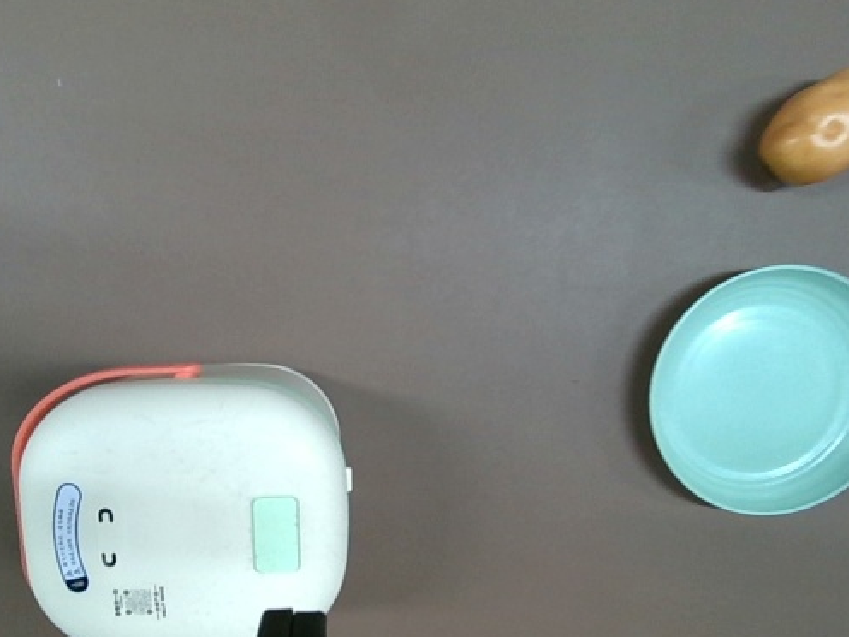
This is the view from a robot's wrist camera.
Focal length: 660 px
(1) Horizontal position check: is the pale green button right or left of the green plate seen at column 765, row 391 in the image?
Solution: left
(2) Where is the pale green button vertically in the frame compared to the green plate seen at column 765, row 391, up or down?
Solution: down
(3) Which side is the potato on compared to the pale green button in the image, right or left?
Solution: right
(4) I'm curious, is the pale green button wider than 5 cm? Write 1 for yes and 0 for no.
Solution: 0
(5) On screen, must the potato move down or up to reach the green plate seen at column 765, row 391?
Solution: down
